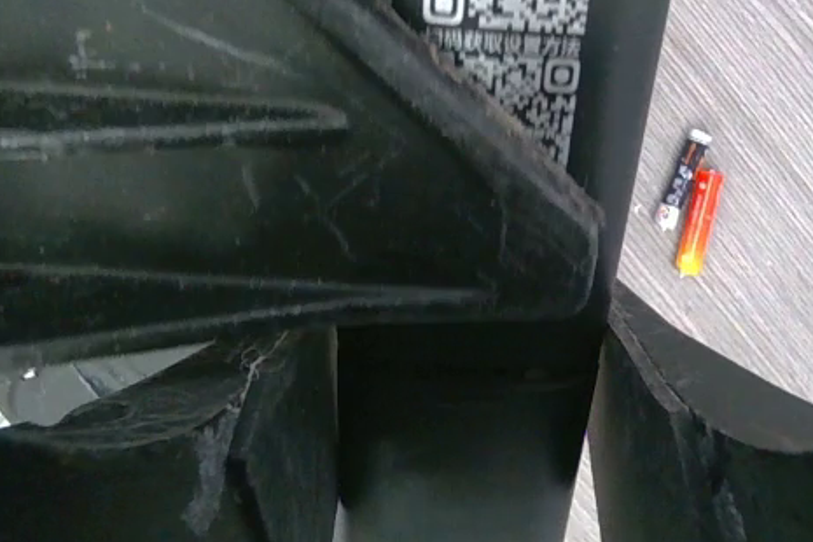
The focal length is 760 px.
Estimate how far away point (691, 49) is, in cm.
31.1
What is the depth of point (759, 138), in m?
0.314
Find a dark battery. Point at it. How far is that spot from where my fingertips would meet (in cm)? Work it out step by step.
Where the fingertips would meet: at (467, 280), depth ≈ 14.9 cm
Dark battery: at (677, 193), depth ≈ 30.9 cm
Forward = object depth - fingertip depth = 30.9 - 14.9 = 16.0 cm
Right of the fingertips ≈ 8.2 cm
Down from the fingertips ≈ -1.8 cm
Total distance = sqrt(forward^2 + right^2 + down^2) = sqrt(16.0^2 + 8.2^2 + (-1.8)^2) = 18.1 cm
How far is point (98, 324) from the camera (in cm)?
8.0
